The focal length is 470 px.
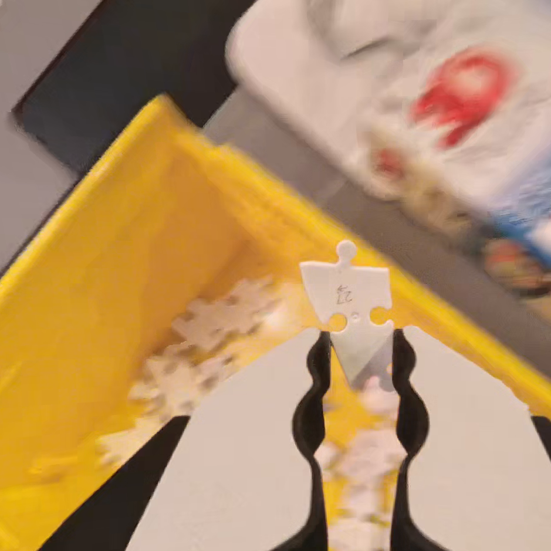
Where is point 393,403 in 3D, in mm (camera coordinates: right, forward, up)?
(65, 240, -71)

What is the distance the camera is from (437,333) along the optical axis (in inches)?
6.37

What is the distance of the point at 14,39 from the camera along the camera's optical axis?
0.40 m

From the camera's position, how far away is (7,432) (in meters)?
0.25

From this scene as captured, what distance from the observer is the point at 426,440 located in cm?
7.9

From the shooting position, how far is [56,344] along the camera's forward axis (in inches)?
9.48

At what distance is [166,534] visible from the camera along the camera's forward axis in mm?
68

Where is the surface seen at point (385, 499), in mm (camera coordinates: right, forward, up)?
(60, 227, -121)

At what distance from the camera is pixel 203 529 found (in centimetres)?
6.8

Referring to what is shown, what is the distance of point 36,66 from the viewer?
0.39m

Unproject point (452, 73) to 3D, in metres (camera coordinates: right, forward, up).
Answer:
(0.087, 0.234, 0.090)

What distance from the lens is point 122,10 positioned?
38.1 cm
